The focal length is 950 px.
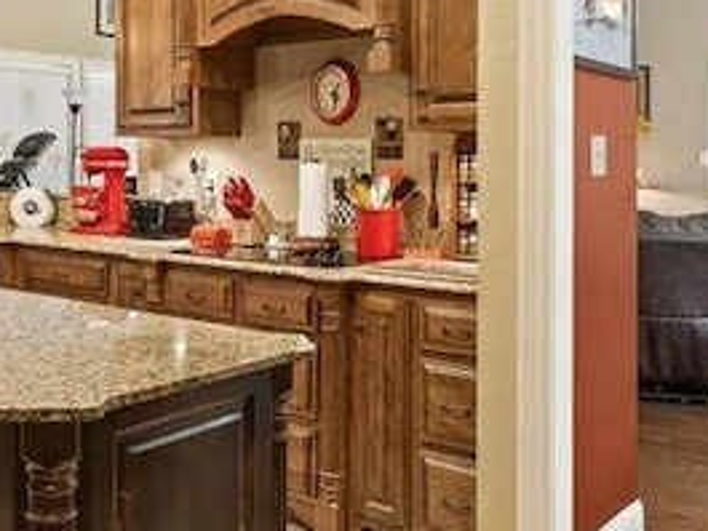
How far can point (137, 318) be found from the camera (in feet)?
7.10

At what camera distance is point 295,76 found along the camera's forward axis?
4.04 metres

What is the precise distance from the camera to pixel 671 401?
5.40 m

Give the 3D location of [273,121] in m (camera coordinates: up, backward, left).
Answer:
(0.63, -4.13, 0.35)

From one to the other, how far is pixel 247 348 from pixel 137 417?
1.06ft

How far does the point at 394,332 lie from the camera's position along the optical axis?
10.1 ft

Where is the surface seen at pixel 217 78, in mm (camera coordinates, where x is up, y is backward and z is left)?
(797, -3959, 580)

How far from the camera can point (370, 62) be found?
3314 millimetres

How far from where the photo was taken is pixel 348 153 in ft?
12.8

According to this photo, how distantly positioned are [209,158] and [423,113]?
138 centimetres

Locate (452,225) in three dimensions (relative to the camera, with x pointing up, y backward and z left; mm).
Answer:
(157, -3658, -354)

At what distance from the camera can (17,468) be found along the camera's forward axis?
1474 millimetres

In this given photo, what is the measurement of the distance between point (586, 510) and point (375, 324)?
807 millimetres

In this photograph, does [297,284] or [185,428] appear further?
[297,284]

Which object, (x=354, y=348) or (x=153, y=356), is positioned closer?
(x=153, y=356)

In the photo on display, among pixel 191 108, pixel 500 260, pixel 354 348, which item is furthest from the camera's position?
pixel 191 108

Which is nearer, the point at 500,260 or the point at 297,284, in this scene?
the point at 500,260

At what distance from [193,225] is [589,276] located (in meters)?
1.92

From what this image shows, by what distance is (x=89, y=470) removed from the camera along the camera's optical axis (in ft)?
4.99

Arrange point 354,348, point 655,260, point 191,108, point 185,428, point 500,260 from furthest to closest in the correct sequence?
point 655,260 > point 191,108 > point 354,348 > point 500,260 > point 185,428

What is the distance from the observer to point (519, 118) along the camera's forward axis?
2575 millimetres

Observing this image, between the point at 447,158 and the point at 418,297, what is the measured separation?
2.70ft

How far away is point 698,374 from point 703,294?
0.43m
